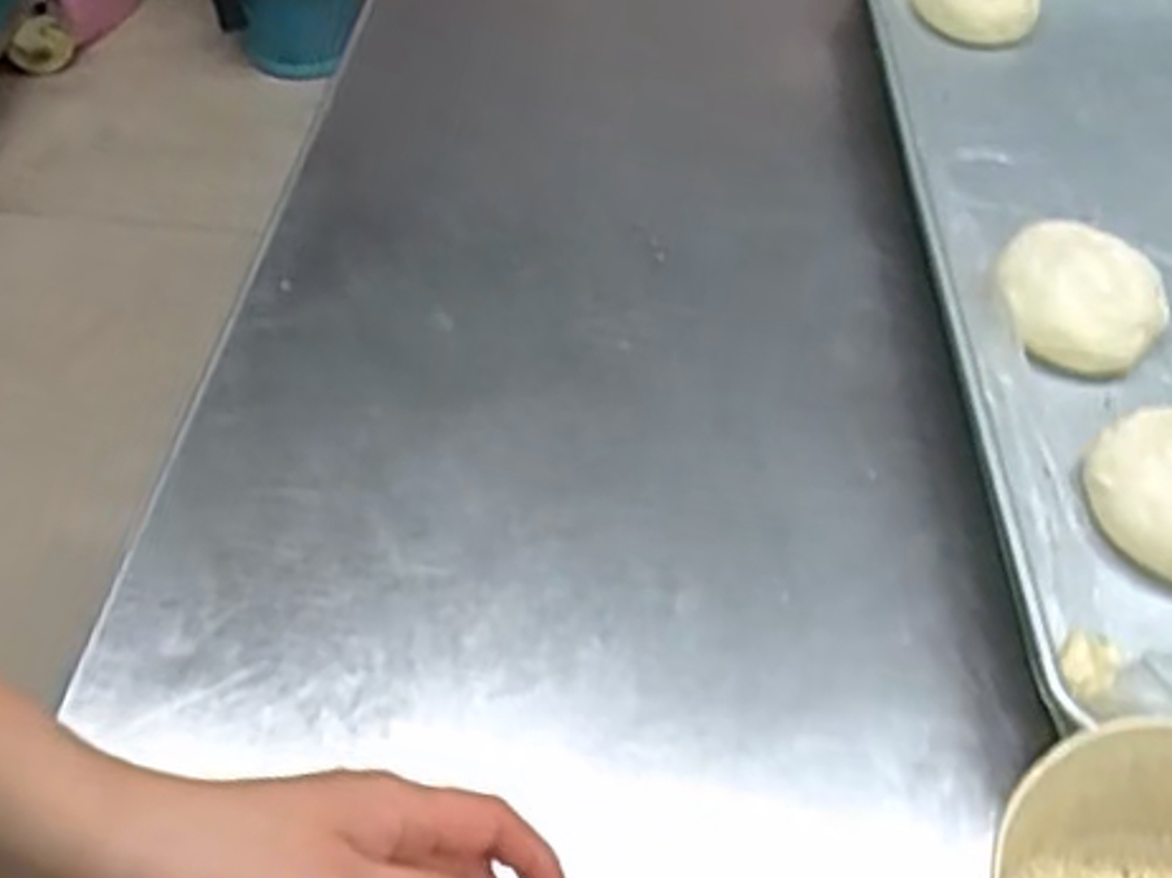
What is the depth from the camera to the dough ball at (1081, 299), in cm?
69.5
